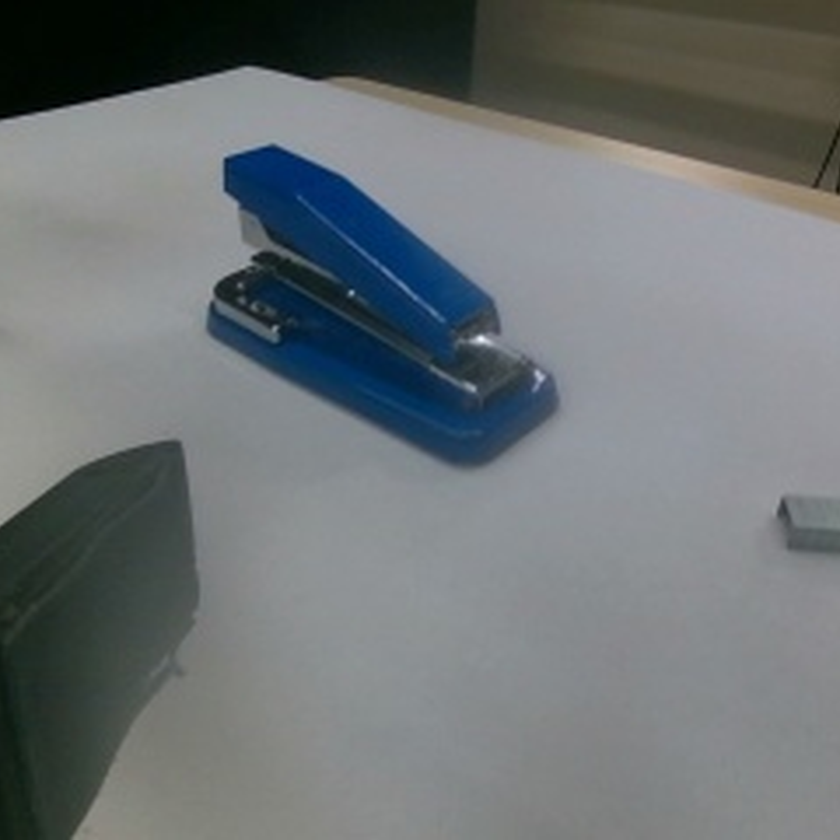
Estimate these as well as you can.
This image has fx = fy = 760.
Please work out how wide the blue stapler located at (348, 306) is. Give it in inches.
2.2 inches, roughly.
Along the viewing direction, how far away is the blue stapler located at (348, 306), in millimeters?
The blue stapler located at (348, 306) sits about 250 millimeters away.
